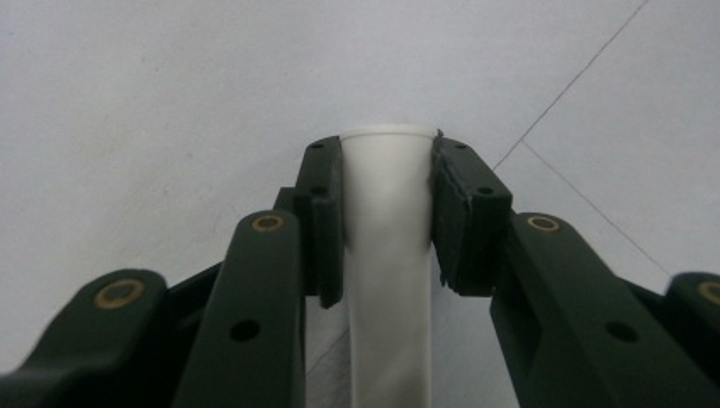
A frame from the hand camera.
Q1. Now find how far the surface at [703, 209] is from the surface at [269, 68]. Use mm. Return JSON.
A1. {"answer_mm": 136}

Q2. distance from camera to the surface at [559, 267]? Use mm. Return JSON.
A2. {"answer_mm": 66}

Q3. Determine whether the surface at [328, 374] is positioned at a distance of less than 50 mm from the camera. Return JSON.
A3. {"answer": false}

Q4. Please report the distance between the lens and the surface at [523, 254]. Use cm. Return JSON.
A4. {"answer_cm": 7.1}

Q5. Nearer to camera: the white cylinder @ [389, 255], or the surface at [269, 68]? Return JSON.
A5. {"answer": "white cylinder @ [389, 255]"}

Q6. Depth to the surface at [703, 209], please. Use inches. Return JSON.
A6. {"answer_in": 4.3}

